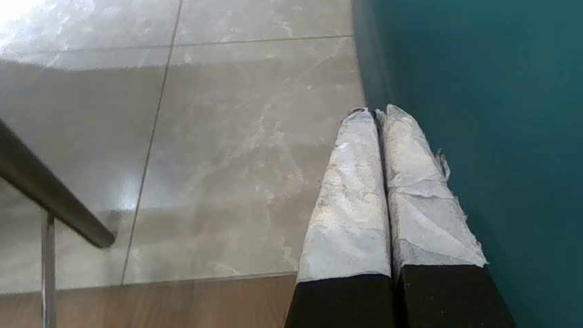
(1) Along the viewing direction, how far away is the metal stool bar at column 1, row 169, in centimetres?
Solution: 55.3 centimetres
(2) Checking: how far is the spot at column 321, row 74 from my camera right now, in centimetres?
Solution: 101.8 centimetres
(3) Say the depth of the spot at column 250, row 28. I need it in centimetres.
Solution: 113.1 centimetres
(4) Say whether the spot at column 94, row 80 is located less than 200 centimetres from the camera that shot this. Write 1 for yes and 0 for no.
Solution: 1
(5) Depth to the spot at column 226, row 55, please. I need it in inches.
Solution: 42.5 inches
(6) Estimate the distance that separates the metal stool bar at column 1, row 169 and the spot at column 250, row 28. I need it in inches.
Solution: 28.2 inches
